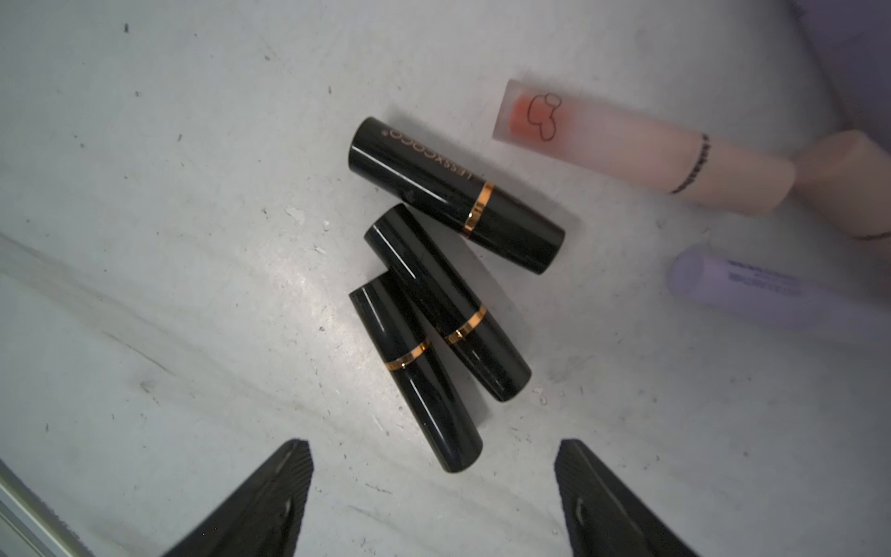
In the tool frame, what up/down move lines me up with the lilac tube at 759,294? Shift 3.7 cm up.
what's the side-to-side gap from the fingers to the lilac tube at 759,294 Just about 10.7 cm right.
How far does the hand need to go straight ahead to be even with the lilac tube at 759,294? Around 2.8 cm to go.
